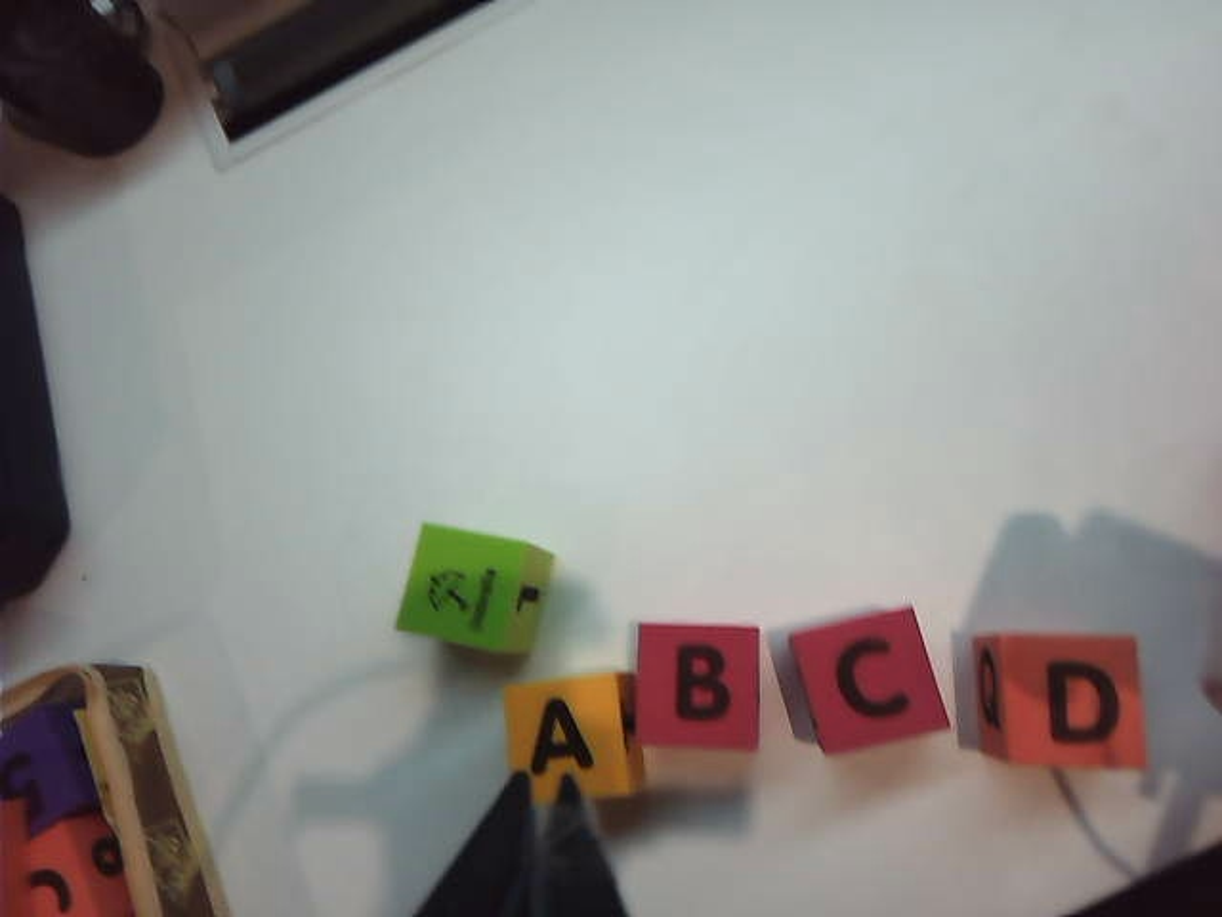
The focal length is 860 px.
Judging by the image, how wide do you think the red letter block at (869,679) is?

1.9in.

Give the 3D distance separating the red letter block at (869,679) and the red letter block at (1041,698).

2.5in.

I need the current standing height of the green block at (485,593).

2.0in.

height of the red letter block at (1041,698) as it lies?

2.0in.

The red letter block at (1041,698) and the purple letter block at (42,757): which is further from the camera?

The purple letter block.

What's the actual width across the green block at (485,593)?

2.5in.

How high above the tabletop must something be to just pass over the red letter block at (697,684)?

2.4in.

